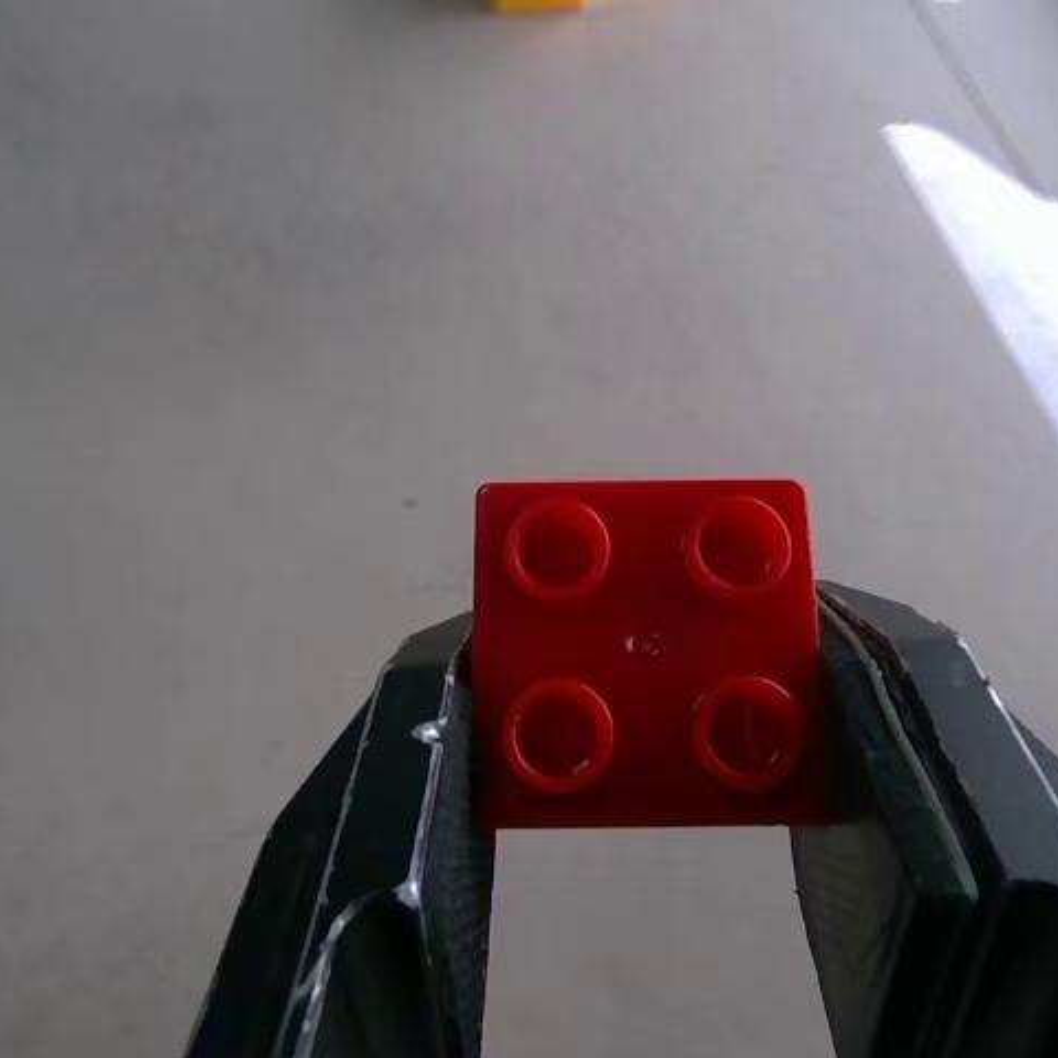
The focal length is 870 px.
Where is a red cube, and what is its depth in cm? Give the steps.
Position in the image: (649, 666)
Edges: (472, 656), (818, 651)
Size in pixels = √((818 − 472)² + (656 − 651)²) = 346 px
Physical size ≈ 3.1 cm
Depth = focal length × physical size / size in pixels = 870 × 3.1 / 346 = 7.8 cm
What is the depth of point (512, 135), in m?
0.242
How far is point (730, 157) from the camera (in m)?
0.249
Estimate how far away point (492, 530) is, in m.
0.081
